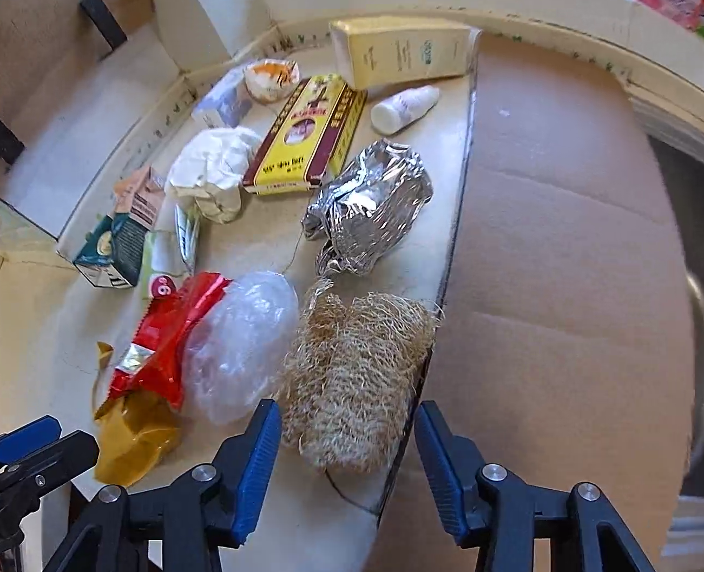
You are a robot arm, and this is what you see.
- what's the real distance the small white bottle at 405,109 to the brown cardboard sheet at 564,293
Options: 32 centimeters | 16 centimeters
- 16 centimeters
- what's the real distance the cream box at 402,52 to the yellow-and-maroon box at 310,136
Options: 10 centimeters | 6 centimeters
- 10 centimeters
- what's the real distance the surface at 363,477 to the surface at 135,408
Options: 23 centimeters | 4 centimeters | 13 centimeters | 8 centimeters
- 13 centimeters
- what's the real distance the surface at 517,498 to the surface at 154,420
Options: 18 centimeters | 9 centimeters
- 18 centimeters
